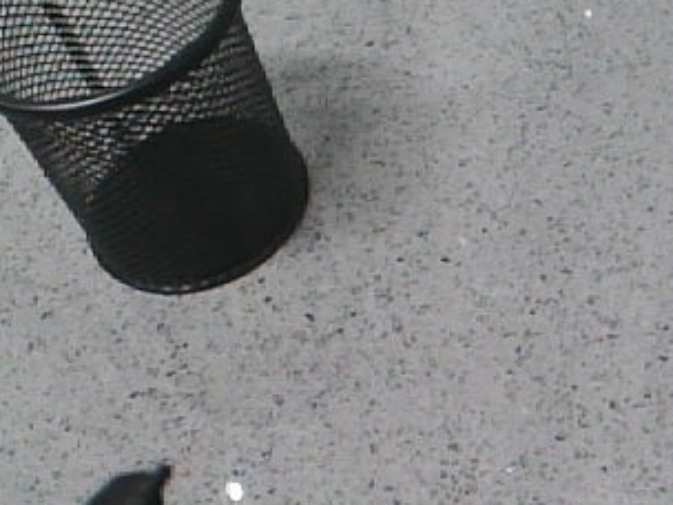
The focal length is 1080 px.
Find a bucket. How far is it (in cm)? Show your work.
Position in the image: (136, 105)
Edges: (45, 177), (244, 21)
Size in the image = sqrt((244 - 45)^2 + (177 - 21)^2) = 253 px
Actual size: about 7.8 cm
Depth = focal length * actual size / size in the image = 1080 * 7.8 / 253 = 33.3 cm
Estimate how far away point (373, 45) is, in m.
0.435
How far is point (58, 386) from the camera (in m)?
0.359
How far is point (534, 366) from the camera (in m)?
0.337
